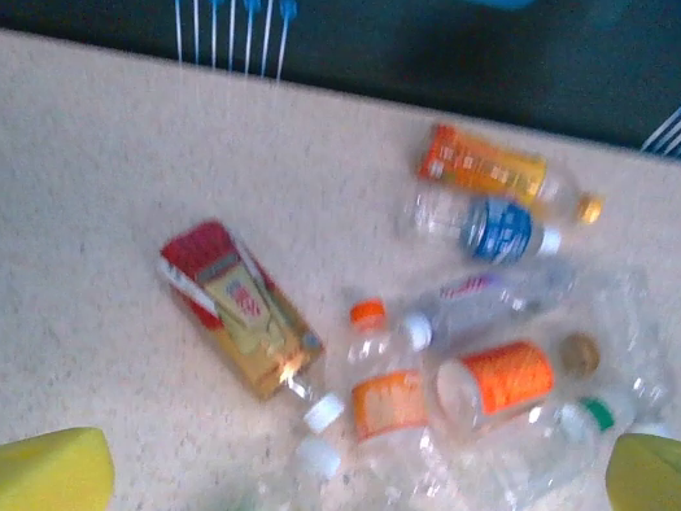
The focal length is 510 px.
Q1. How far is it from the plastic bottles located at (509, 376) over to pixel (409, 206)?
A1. roughly 190 mm

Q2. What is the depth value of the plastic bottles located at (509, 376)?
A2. roughly 392 mm

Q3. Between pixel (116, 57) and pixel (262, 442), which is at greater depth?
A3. pixel (116, 57)

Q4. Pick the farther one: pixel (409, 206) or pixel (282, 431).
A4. pixel (409, 206)

